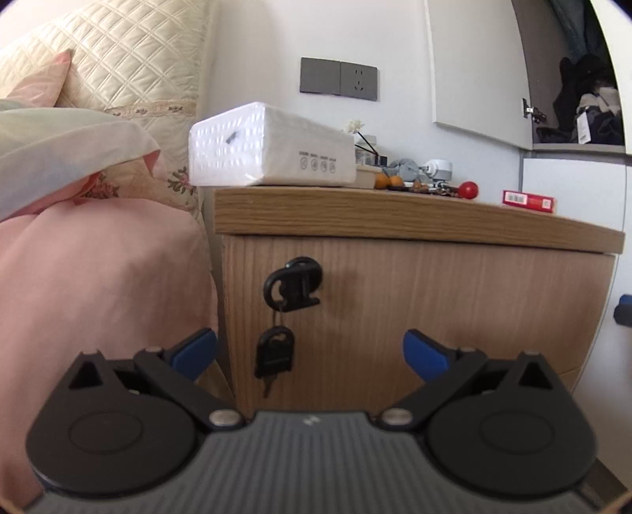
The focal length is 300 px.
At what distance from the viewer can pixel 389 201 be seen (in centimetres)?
15.7

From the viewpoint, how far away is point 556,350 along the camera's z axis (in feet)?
0.712

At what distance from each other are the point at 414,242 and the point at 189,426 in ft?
0.517

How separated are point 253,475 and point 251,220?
0.131m

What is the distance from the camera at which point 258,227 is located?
0.511ft

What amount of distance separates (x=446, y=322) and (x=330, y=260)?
0.322ft

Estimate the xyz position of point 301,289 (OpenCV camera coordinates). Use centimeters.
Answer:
(-0.7, 1.4, 15.6)

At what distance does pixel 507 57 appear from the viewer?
547mm

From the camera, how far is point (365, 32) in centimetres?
52.1

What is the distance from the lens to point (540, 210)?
1.034 feet

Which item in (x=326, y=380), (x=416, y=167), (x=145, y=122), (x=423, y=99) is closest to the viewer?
(x=326, y=380)

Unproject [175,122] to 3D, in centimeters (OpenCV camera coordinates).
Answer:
(-23.1, -23.3, 40.6)

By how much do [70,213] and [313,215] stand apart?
0.203m

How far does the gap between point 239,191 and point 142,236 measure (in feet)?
0.499

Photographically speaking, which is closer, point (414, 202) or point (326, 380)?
point (414, 202)

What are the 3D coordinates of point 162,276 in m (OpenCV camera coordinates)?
(-0.142, 0.012, 0.248)

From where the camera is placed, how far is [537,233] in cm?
17.1

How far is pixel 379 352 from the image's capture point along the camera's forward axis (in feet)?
0.633

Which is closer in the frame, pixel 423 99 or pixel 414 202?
pixel 414 202

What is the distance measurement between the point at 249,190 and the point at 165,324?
6.31 inches

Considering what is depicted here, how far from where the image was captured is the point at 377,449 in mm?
48

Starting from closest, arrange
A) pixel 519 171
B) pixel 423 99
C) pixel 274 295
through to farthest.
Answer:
pixel 274 295 < pixel 423 99 < pixel 519 171

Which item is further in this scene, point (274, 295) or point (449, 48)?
point (449, 48)
